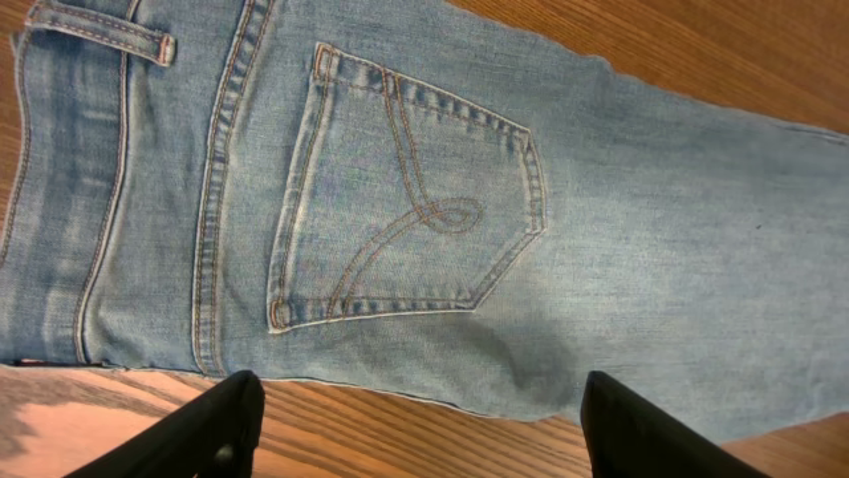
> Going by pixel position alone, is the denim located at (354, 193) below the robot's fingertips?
No.
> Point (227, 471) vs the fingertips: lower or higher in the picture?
In the picture, point (227, 471) appears lower than the fingertips.
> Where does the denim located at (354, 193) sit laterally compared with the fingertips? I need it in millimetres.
That's 39 millimetres to the left.
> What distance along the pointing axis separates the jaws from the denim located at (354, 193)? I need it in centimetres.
Looks like 15.9 centimetres.
